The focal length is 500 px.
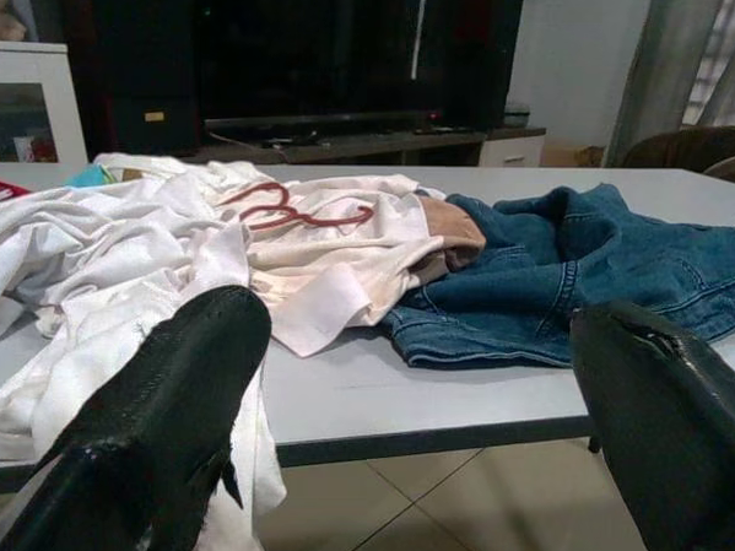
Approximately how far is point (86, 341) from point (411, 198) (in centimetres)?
30.8

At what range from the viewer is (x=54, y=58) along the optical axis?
3.840 ft

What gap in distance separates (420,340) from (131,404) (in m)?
0.272

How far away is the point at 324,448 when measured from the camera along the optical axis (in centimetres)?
26.2

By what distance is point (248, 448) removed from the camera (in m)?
0.247

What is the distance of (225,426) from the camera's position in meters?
0.086

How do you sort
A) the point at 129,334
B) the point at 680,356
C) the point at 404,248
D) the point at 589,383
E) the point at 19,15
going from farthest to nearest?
the point at 19,15 > the point at 404,248 > the point at 129,334 > the point at 589,383 > the point at 680,356

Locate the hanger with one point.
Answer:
[292,212]

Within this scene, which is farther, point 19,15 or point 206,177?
point 19,15

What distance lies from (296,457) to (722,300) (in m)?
0.344

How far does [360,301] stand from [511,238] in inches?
8.90

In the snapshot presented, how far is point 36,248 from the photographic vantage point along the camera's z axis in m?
0.347

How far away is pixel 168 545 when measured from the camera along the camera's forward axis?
6.8cm

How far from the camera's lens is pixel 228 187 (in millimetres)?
682

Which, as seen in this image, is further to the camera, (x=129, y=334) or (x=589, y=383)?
(x=129, y=334)

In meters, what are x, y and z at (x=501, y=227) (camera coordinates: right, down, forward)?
(0.140, -0.050, 0.519)

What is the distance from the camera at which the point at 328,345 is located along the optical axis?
1.137ft

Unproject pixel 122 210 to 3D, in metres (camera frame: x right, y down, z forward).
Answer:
(-0.200, -0.053, 0.404)
